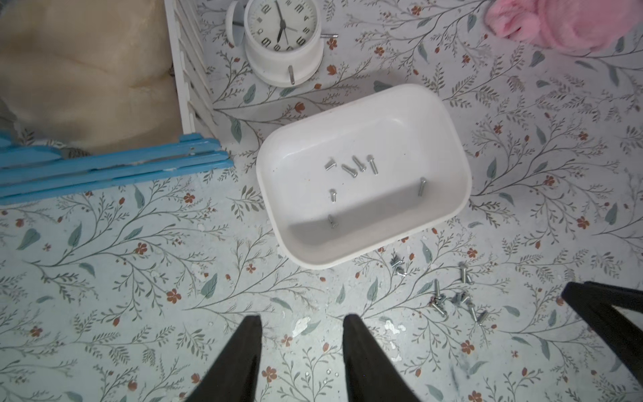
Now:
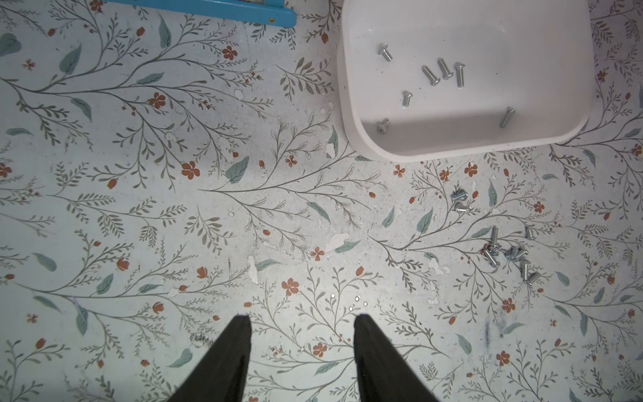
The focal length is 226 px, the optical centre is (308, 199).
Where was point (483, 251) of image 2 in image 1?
[431, 304]
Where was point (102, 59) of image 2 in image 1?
[97, 228]
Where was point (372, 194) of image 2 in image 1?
[322, 278]
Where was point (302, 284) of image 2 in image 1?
[279, 370]
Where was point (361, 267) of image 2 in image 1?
[326, 343]
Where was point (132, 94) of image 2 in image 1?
[121, 249]
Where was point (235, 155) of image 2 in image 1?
[206, 275]
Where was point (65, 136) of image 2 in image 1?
[77, 293]
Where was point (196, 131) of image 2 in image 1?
[173, 264]
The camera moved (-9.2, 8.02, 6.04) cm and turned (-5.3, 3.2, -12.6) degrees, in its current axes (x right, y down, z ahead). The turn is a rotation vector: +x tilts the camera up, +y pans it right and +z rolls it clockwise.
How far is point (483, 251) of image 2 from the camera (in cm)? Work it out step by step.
Match in image 1: (431, 304)
Lens distortion: small
Corrected for the turn = (431, 304) rotated by (5.3, -3.2, 12.6) degrees = (389, 298)
Disparity in x = 389 - 483 = -94 px
Pixels from centre = 389 - 308 = 81 px
Depth = (focal length * move right - pixels from centre * move ahead) / disparity = (226 * (-9.2) - 81 * 6.04) / (-94) = (-2079.2 - 489.24) / (-94) = -2568.44 / (-94) = 27.3 cm
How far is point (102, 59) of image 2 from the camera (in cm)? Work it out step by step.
Match in image 1: (97, 228)
Lens distortion: small, but non-square pixels can throw off triangulation
Depth by eye ~ 23.3 cm
